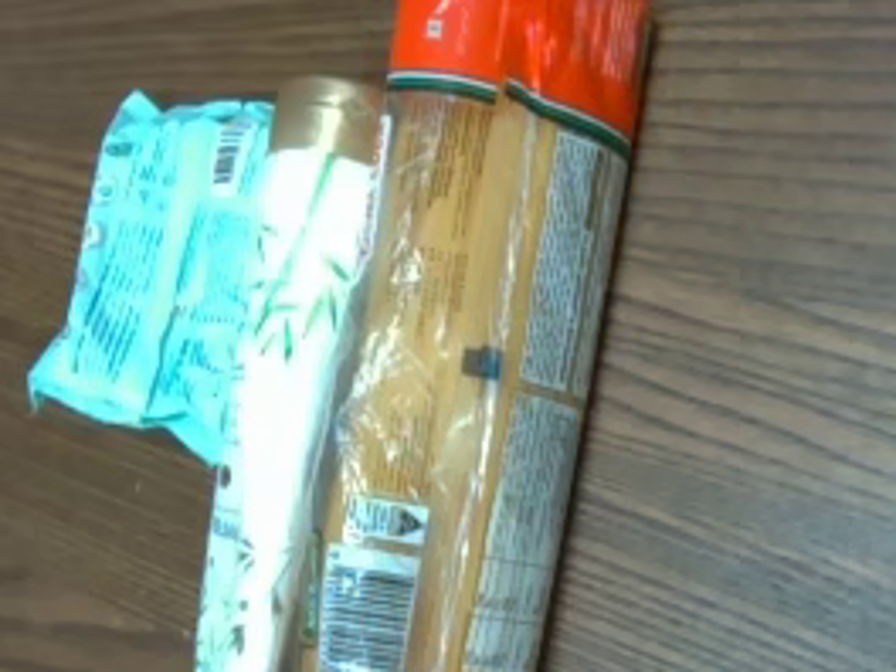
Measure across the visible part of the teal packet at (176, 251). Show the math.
Actual size: about 12.0 cm
Edge pixels: (121, 424), (223, 104)
Size in pixels = sqrt((223 - 121)^2 + (424 - 104)^2) = 336 px
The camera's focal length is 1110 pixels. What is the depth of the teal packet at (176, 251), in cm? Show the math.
Depth = focal length * actual size / size in pixels = 1110 * 12.0 / 336 = 39.6 cm
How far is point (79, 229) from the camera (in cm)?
44.1
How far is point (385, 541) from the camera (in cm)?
30.6
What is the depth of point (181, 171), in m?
0.392
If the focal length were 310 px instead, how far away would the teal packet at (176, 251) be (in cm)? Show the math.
Depth = focal length * actual size / size in pixels = 310 * 12.0 / 336 = 11.1 cm
